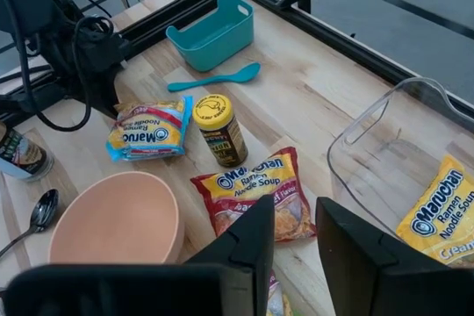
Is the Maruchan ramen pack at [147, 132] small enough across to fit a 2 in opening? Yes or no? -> No.
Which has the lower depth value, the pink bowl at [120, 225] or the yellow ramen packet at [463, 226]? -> The yellow ramen packet is closest.
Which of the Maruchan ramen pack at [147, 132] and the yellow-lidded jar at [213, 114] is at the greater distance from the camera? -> Looks like the Maruchan ramen pack.
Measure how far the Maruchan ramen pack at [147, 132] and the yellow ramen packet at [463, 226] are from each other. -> I'd say 413 mm.
